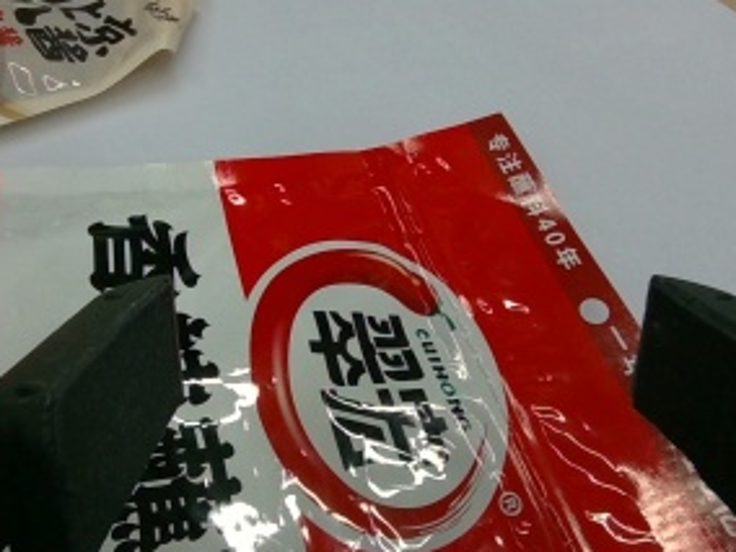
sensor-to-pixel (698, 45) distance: 11.7 inches
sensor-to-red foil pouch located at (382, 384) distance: 5.6 inches
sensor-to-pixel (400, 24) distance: 9.4 inches
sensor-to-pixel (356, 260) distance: 6.4 inches
